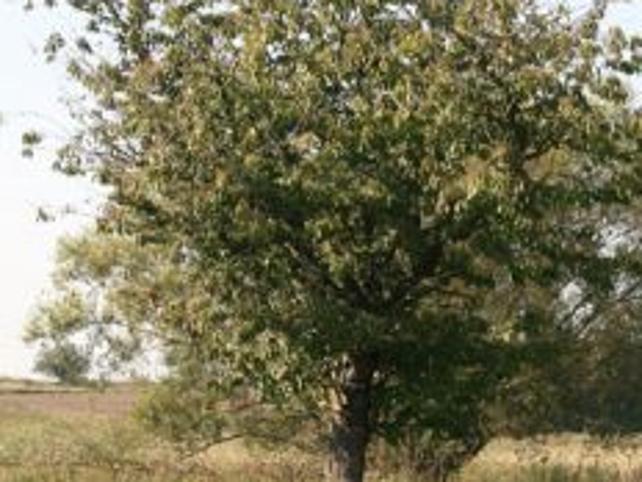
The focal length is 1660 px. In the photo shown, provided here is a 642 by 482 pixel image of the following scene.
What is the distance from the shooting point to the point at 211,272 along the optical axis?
1023 inches

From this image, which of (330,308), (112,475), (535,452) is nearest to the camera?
(330,308)

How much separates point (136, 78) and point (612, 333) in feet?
57.4

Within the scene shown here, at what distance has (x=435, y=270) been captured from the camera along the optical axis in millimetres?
26804

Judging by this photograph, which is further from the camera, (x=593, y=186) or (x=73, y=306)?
(x=73, y=306)

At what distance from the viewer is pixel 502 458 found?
40902 millimetres

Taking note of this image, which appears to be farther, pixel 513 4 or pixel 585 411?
pixel 585 411

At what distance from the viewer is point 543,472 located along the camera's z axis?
104ft

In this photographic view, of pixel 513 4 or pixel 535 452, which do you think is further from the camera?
pixel 535 452

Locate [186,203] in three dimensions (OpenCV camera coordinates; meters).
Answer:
(-2.02, -0.57, 25.39)

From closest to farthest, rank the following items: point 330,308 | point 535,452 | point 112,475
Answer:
point 330,308 < point 112,475 < point 535,452

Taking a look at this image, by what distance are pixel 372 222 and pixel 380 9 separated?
3.41 m

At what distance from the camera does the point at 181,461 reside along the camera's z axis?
3518 centimetres

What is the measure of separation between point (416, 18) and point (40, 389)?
189ft

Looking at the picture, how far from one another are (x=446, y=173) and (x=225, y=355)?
4.80 m

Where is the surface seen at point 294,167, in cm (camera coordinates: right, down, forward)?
(-39, -111, 2530)

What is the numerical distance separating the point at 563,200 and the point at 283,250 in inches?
174

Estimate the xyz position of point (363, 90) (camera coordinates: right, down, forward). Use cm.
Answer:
(67, -235, 2597)

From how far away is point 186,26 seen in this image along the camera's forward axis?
26166 millimetres

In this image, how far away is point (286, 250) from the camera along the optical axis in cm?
2605

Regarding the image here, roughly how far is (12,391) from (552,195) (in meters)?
56.0

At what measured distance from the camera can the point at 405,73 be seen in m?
25.6

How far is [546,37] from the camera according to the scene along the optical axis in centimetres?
2609
